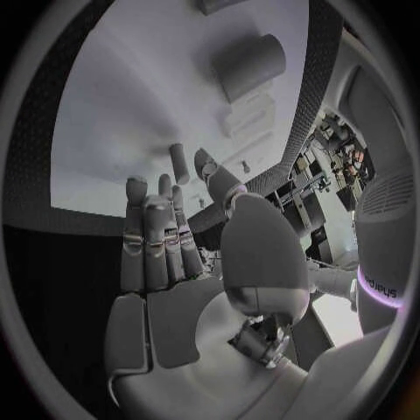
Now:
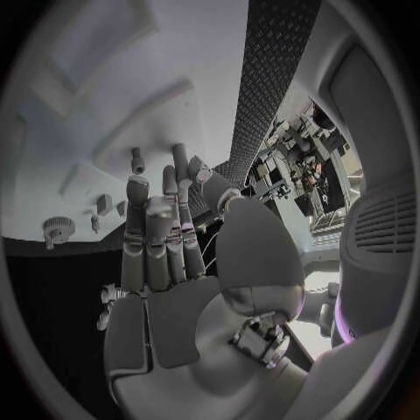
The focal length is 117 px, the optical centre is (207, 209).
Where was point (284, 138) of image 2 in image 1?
[322, 127]
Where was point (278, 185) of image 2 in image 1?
[318, 177]
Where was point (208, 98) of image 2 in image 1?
[279, 125]
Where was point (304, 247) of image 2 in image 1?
[346, 245]
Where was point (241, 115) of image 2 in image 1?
[292, 129]
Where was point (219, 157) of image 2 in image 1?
[276, 156]
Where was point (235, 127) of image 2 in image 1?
[288, 136]
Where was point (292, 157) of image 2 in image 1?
[332, 147]
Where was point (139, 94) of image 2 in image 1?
[252, 126]
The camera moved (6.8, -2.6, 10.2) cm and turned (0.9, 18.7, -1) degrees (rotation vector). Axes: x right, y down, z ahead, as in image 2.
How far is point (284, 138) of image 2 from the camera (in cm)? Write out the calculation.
Match in image 1: (322, 127)
Lens distortion: too large to triangulate
Estimated depth ≈ 196.2 cm
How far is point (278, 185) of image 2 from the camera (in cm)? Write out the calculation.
Match in image 1: (318, 177)
Lens distortion: too large to triangulate
Estimated depth ≈ 114.4 cm
